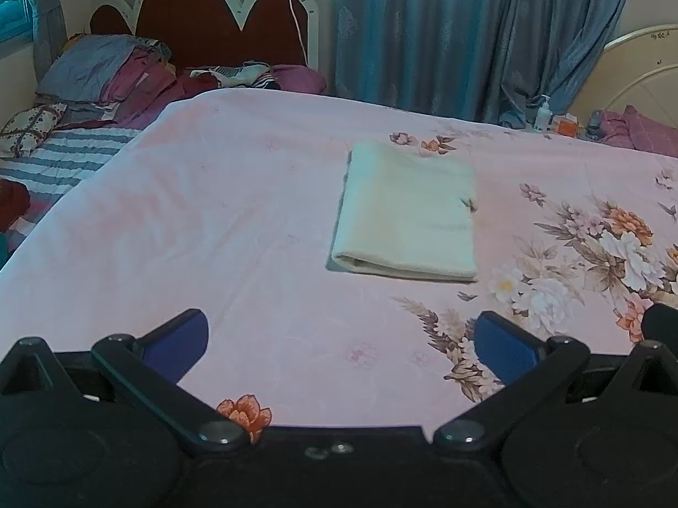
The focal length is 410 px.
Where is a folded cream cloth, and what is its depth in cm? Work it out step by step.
Location: (408, 215)
Edges: (340, 204), (471, 218)
Apparent size = √((471 - 340)² + (218 - 204)²) = 132 px
Actual size ≈ 17.5 cm
Depth = focal length · actual size / apparent size = 410 · 17.5 / 132 = 54.4 cm
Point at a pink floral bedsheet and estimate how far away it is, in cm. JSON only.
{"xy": [221, 196], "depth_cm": 58.3}
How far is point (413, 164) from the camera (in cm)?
63.7
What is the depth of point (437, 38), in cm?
169.3
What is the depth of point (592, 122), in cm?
171.0
